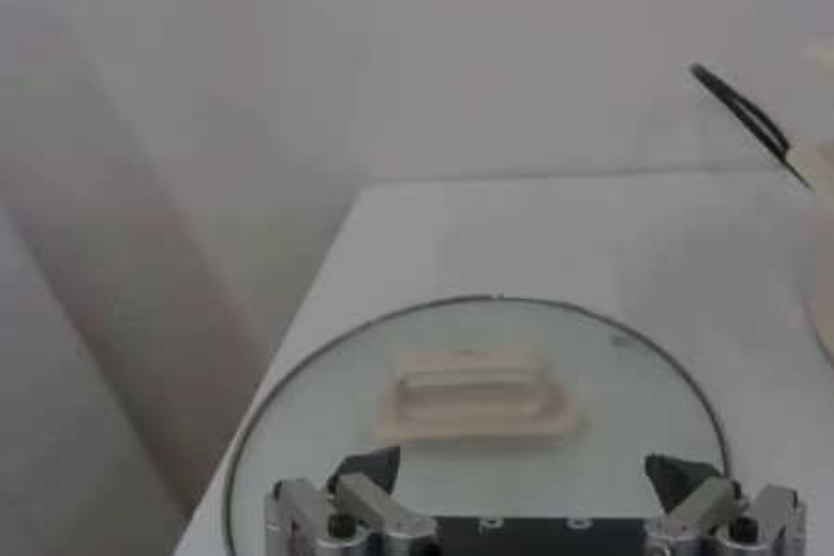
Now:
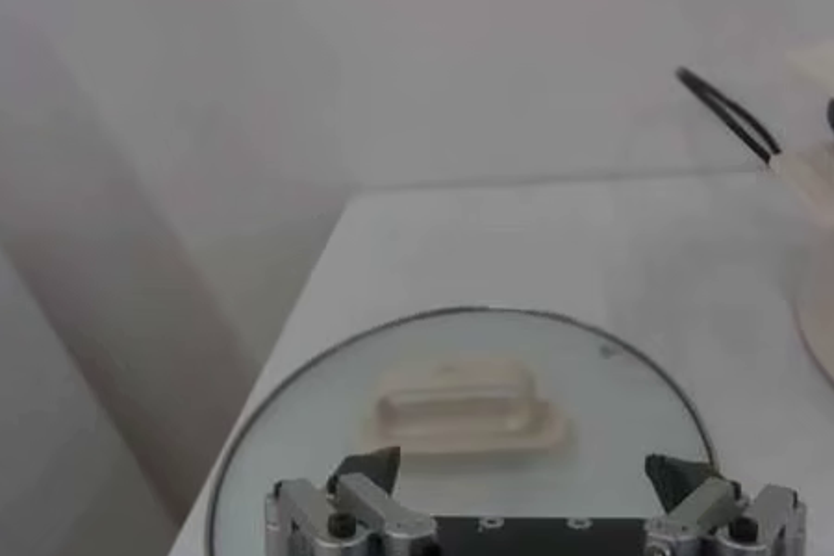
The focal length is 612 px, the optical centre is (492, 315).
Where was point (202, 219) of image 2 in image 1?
[214, 205]
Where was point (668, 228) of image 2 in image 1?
[678, 222]
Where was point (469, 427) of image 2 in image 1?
[485, 410]
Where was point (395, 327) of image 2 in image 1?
[408, 313]
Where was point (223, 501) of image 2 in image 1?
[239, 479]
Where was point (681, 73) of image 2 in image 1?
[695, 70]
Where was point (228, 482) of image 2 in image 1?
[244, 461]
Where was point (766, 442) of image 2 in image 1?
[777, 431]
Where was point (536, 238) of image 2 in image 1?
[548, 229]
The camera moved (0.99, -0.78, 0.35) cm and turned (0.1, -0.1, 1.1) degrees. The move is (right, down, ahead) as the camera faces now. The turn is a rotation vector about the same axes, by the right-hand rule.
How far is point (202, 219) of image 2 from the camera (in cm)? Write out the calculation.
In image 1: (214, 205)
Lens distortion: small
Without the rotation = (214, 205) rotated by (-0.1, 0.1, -1.1) degrees = (213, 212)
Shift in x = 213 - 202 = 11 px
Pixels from centre = 213 - 492 = -279 px
Depth = (focal length · move right - pixels from centre · move ahead) / shift = (612 · 0.99 - (-279) · 0.35) / 11 = (605.88 - (-97.65)) / 11 = 703.53 / 11 = 64.0 cm
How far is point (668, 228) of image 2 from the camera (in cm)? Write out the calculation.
In image 1: (678, 222)
Lens distortion: small
Without the rotation = (678, 222) rotated by (-0.1, 0.1, -1.1) degrees = (677, 219)
Shift in x = 677 - 668 = 9 px, too small to triangulate
Depth by eye ≈ 55.1 cm
